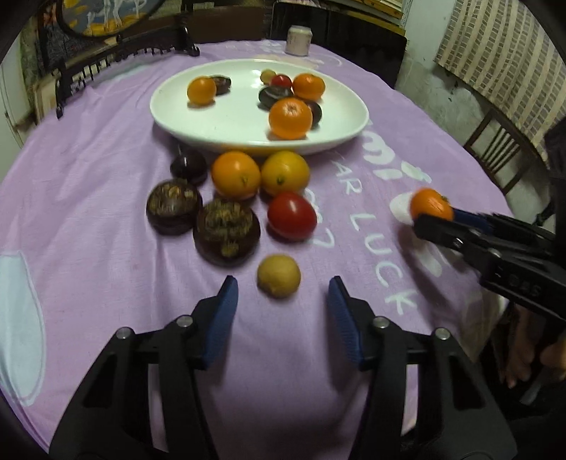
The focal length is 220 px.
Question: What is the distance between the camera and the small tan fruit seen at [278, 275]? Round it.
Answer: Approx. 5 in

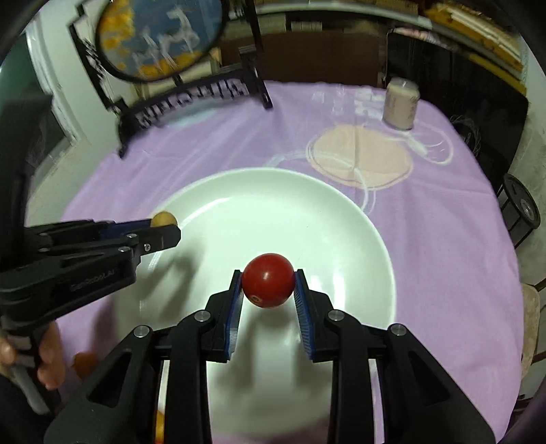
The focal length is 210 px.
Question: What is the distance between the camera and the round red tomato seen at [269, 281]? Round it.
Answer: Approx. 4 in

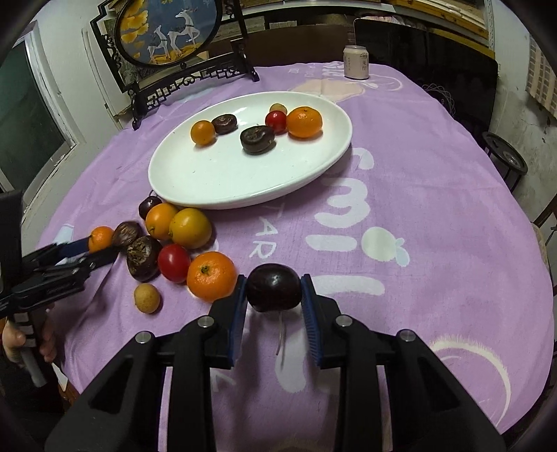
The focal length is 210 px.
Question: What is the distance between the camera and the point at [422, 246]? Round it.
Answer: Approx. 6 in

